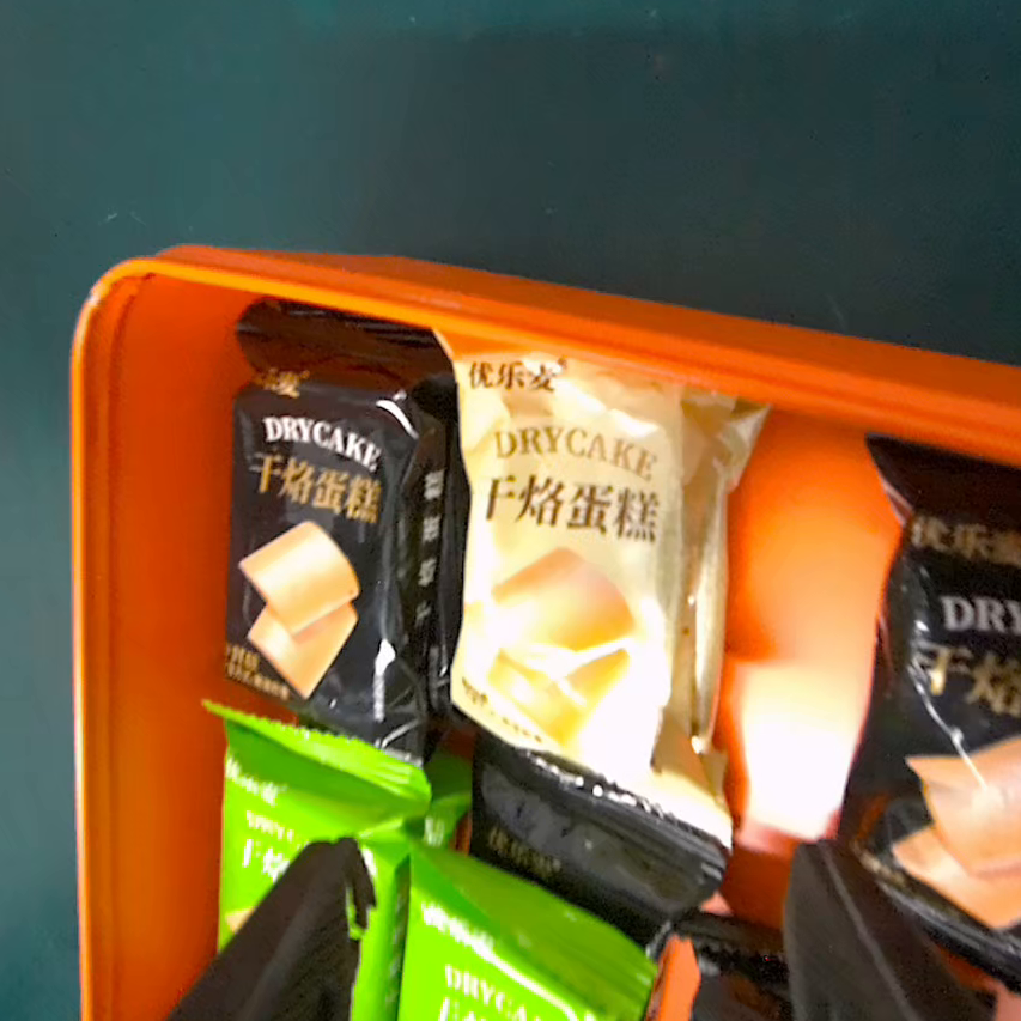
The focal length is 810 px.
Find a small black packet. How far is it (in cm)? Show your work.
Pixel: (565, 827)
Edges: (474, 782), (702, 902)
Apparent size = sqrt((702 - 474)^2 + (902 - 782)^2) = 258 px
Physical size ≈ 4.7 cm
Depth = focal length * physical size / apparent size = 810 * 4.7 / 258 = 14.8 cm
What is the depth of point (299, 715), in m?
0.164
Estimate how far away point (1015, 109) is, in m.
0.123
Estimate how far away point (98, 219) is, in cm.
22.6
